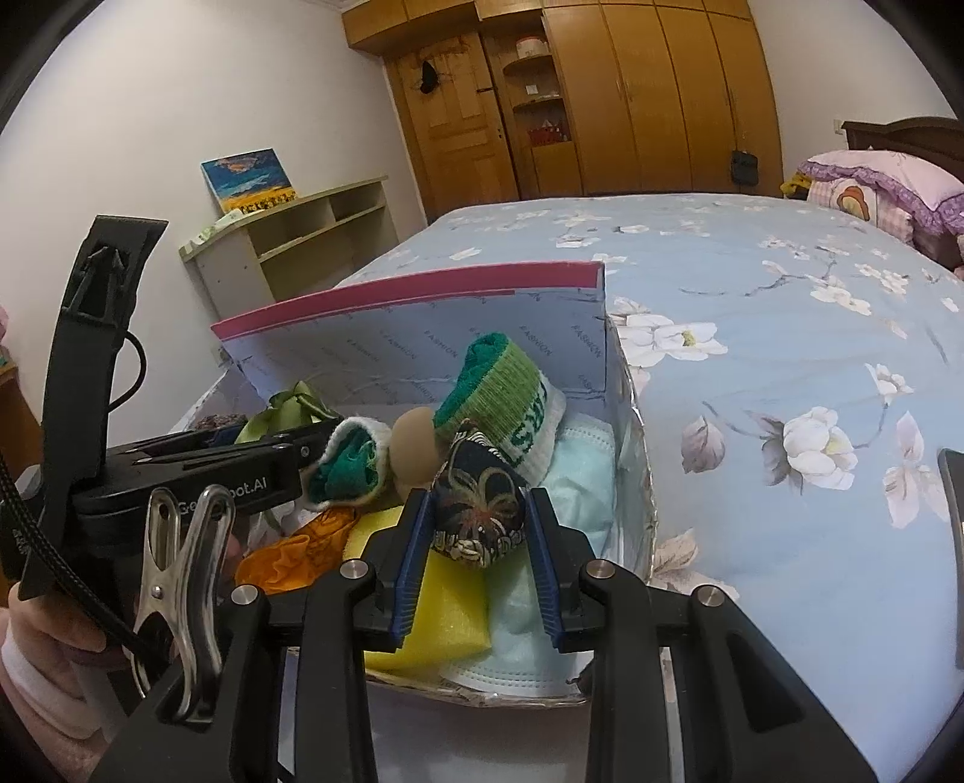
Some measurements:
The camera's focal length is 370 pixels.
Question: Imagine someone sliding the yellow sponge at (x=446, y=602) over to the orange cloth at (x=296, y=553). Right or left, in the image?
Answer: Left.

Question: in this photo, which way does the tan egg-shaped sponge at (x=413, y=452) have to slide to end up at the pale blue face mask at (x=578, y=482): right or left?
Answer: Right.

Question: Is the dark patterned fabric pouch at (x=478, y=512) small enough across to fit between gripper fingers set to 1 cm? Answer yes or no.
Answer: No.

Question: Horizontally in the photo, is the path from the pale blue face mask at (x=578, y=482) to the pink-edged lid at (x=421, y=289) to the right or to the left?
Answer: Left.

